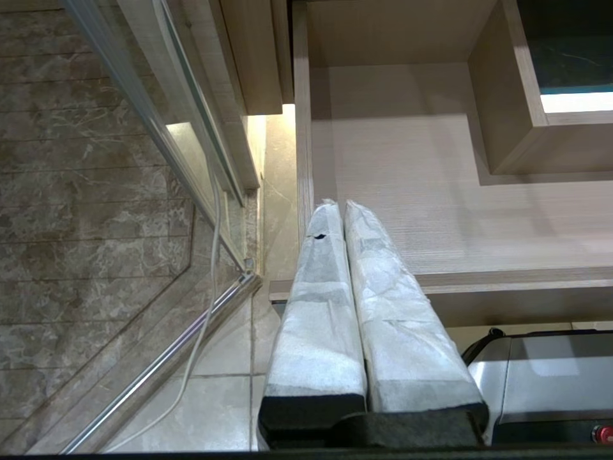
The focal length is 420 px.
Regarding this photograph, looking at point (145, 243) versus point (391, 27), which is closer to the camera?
point (391, 27)

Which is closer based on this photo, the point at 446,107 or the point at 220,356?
the point at 446,107

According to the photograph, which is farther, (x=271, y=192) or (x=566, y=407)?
(x=271, y=192)

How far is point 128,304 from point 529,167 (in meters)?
0.684

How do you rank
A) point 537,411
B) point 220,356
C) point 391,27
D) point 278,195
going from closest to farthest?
1. point 537,411
2. point 391,27
3. point 220,356
4. point 278,195

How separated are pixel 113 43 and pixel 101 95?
74.4cm

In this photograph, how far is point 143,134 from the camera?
0.878 meters

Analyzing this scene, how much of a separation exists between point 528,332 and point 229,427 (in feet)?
1.602

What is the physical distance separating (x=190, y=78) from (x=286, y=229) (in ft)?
1.354

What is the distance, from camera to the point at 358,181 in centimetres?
57.9

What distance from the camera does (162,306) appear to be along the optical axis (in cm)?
74.1

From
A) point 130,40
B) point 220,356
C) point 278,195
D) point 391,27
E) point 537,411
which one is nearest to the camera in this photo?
point 130,40

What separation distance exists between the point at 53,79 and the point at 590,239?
3.545 feet

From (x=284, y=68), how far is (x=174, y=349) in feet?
1.621

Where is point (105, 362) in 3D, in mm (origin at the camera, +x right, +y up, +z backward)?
(-350, -230, -701)

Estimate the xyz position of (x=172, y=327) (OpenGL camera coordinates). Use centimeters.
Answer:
(-24.1, -17.4, -72.3)

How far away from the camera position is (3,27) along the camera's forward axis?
3.235 feet

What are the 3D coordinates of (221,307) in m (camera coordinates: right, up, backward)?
(-0.157, -0.141, -0.737)

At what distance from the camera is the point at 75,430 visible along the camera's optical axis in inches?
26.09

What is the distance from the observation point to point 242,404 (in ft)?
2.297

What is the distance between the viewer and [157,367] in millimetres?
702

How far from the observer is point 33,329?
72.1cm

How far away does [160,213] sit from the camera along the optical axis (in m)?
0.814
